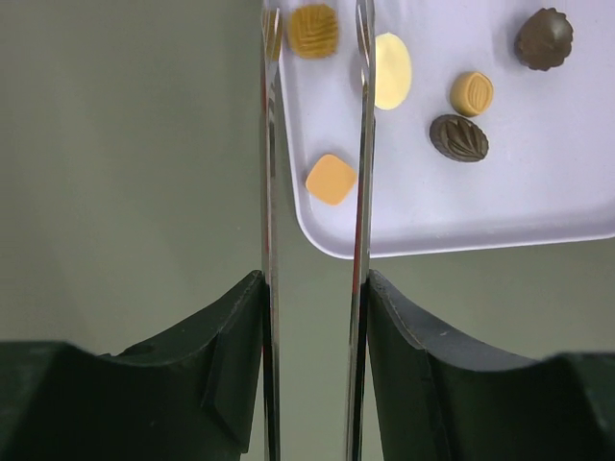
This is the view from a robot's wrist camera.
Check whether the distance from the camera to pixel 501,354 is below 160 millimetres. Yes
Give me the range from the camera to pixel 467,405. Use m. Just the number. 0.051
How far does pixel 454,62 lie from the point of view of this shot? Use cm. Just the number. 21.8
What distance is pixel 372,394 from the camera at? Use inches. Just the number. 11.2
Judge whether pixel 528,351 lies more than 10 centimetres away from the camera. Yes
